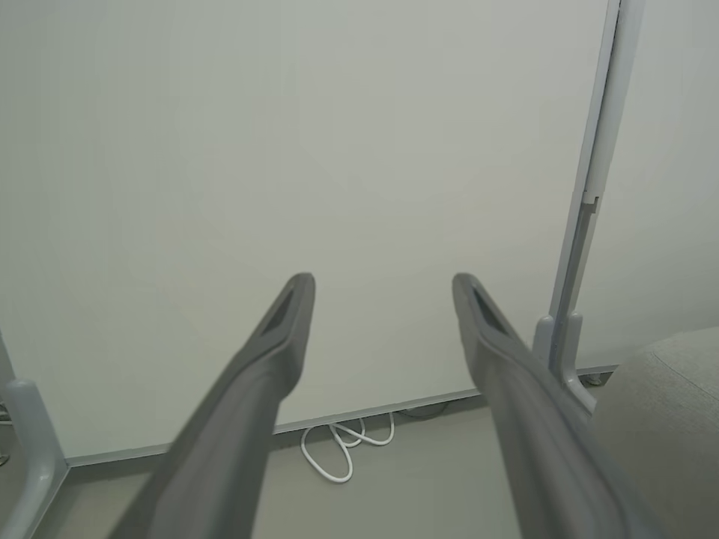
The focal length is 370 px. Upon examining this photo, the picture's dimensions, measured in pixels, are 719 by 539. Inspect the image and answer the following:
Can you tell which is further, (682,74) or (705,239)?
(705,239)

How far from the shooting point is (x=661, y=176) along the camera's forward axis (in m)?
0.694

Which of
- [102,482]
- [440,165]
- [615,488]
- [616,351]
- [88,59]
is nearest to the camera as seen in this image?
[615,488]

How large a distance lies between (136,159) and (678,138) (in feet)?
3.205

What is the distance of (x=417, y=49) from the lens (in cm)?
52.9

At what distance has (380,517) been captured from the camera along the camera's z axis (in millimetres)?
621

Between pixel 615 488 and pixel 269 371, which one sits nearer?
pixel 615 488

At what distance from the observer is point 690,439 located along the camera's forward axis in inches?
15.31

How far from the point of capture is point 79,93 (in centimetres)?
47.6

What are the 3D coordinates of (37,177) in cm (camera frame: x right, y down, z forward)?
(-42.3, -12.1, 50.0)

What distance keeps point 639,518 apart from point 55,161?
652 millimetres

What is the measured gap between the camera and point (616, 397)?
51.0cm

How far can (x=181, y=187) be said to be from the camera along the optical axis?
53.9 centimetres

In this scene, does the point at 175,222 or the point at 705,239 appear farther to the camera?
the point at 705,239

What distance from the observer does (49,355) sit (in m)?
0.586

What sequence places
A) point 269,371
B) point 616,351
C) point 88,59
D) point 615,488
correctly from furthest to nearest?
point 616,351
point 88,59
point 269,371
point 615,488

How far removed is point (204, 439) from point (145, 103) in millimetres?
558

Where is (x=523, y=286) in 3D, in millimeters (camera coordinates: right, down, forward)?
(340, 35, 726)

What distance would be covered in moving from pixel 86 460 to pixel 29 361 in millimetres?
206

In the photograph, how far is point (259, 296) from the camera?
24.34 inches

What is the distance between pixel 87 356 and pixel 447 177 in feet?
2.104

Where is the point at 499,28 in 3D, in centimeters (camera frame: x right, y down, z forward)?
(21.9, -38.1, 53.9)

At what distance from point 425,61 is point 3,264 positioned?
66.7cm
